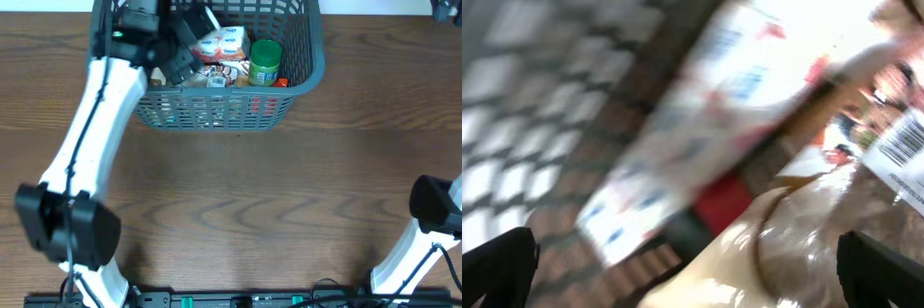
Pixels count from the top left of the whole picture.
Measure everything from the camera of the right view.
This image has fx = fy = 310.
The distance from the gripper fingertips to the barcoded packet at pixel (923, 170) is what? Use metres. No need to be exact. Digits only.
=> 0.14
